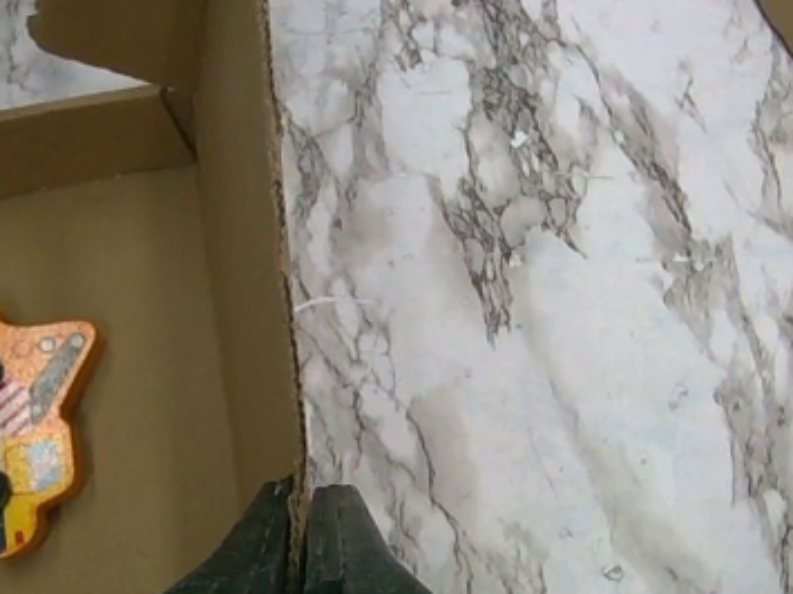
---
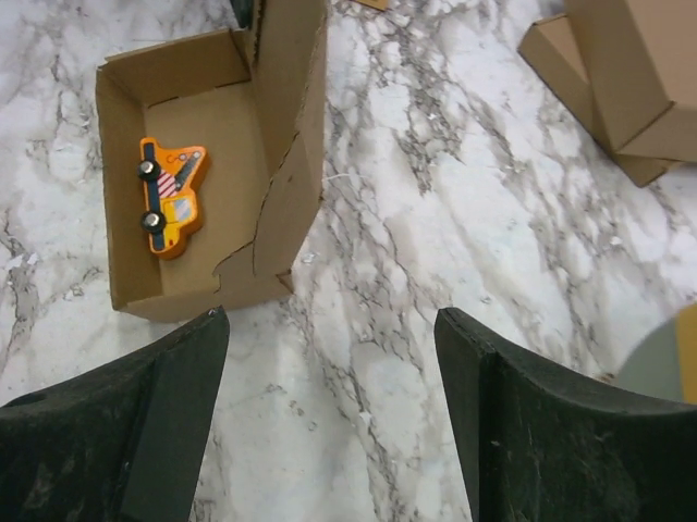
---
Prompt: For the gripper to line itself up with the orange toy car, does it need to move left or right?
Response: left

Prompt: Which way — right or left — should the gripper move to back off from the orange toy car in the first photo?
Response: right

